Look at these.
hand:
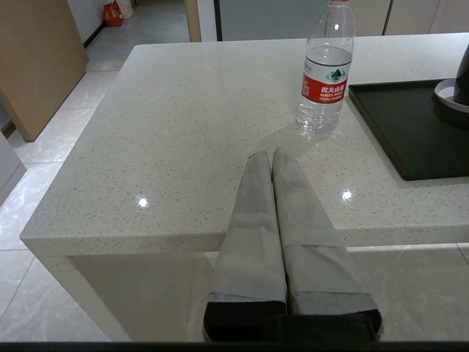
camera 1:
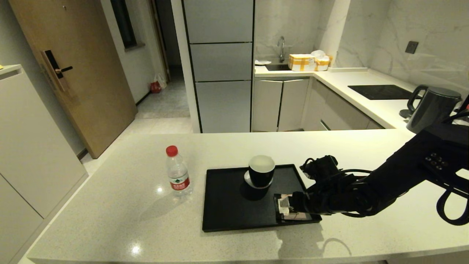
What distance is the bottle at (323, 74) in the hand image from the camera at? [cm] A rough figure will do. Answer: 42
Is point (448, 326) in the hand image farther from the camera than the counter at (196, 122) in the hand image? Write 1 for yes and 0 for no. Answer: 1
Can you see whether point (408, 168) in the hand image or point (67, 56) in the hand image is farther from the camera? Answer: point (67, 56) in the hand image
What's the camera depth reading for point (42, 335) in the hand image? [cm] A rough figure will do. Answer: 117
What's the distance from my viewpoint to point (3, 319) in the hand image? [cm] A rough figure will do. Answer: 124
